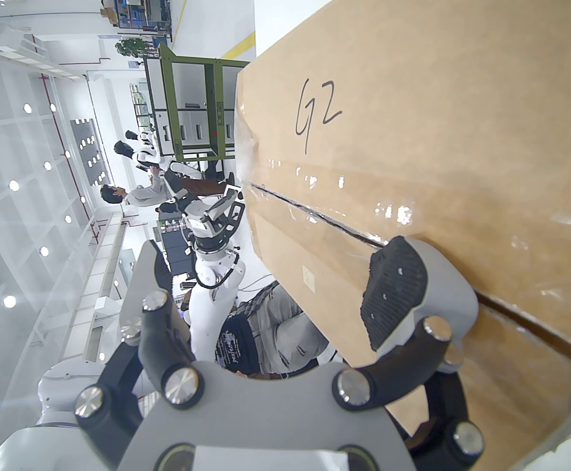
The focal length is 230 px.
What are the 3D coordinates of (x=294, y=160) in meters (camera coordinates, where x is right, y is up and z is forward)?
(0.005, 0.056, 0.169)

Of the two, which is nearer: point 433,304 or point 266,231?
point 433,304

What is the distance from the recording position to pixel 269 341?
1.029 metres

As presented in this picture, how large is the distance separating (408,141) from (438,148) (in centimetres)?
1.3

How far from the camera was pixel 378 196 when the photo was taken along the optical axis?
11.1cm

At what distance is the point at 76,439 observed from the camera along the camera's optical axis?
32.8cm

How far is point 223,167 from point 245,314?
2.822 m

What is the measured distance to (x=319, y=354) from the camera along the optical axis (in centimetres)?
95.8

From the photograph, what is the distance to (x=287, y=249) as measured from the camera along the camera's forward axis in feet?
0.765

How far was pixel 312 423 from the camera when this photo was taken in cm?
5.3

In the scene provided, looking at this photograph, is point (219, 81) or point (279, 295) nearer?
point (279, 295)

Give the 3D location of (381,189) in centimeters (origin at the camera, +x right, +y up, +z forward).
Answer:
(4.5, 2.2, 10.9)

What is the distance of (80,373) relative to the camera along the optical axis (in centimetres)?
43.6

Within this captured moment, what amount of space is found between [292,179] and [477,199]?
0.124 metres

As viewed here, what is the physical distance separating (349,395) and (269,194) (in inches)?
7.74

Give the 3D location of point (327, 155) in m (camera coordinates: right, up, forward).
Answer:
(0.024, 0.048, 0.136)

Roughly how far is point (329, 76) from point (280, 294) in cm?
99.6

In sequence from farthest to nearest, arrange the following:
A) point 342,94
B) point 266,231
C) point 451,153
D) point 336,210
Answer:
point 266,231
point 336,210
point 342,94
point 451,153

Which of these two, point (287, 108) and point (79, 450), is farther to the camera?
point (79, 450)

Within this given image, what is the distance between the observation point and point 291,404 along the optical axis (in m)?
0.055

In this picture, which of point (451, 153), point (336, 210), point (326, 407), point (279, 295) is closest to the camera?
point (326, 407)

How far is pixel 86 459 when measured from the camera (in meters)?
0.305

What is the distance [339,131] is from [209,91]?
180.5cm
